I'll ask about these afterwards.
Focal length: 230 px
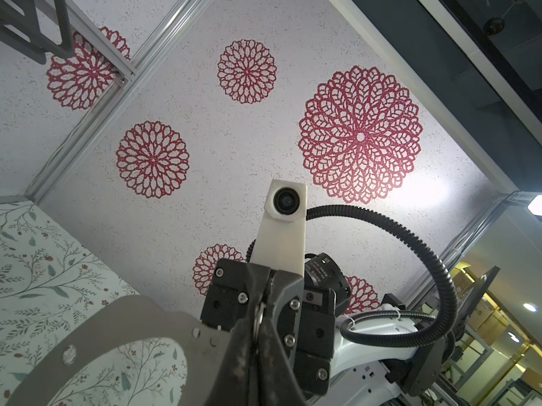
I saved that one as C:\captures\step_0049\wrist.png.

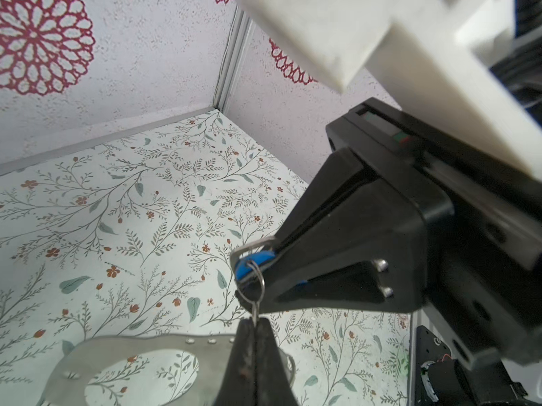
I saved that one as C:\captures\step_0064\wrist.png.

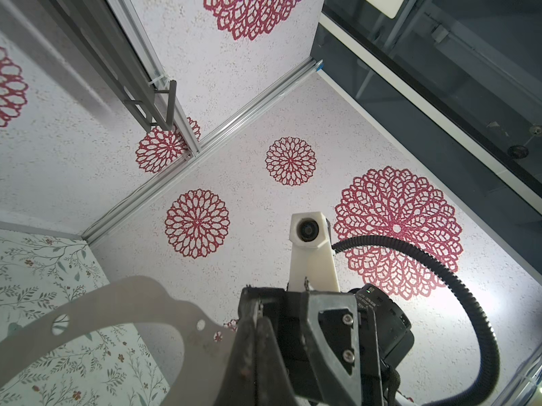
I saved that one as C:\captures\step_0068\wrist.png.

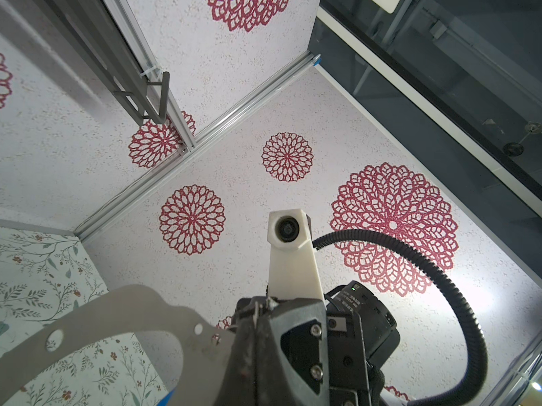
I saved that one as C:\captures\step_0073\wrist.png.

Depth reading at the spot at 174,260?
About 0.671 meters.
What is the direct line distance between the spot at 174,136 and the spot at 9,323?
About 0.511 meters.
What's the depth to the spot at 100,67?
About 0.297 meters.
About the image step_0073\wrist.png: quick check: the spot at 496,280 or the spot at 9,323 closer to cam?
The spot at 9,323.
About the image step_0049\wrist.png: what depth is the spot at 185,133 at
About 0.644 meters.
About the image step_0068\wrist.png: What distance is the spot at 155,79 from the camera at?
About 0.430 meters.
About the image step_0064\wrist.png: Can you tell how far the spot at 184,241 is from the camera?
About 0.392 meters.
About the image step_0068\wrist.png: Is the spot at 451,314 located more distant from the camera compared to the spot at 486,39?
No.
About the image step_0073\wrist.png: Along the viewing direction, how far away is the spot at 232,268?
About 0.676 meters.
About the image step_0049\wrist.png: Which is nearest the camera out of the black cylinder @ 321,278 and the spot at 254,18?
The black cylinder @ 321,278.
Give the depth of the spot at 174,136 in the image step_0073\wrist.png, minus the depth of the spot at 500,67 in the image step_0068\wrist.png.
-0.893 meters.
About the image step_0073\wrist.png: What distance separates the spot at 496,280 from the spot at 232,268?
About 0.760 meters.
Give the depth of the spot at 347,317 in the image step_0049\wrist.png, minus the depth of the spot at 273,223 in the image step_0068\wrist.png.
-0.374 meters.
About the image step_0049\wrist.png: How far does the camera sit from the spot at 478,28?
About 1.545 meters.
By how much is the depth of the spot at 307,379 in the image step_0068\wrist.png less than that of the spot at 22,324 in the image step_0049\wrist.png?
0.276 meters.
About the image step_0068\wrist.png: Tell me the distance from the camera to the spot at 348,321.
About 0.169 meters.
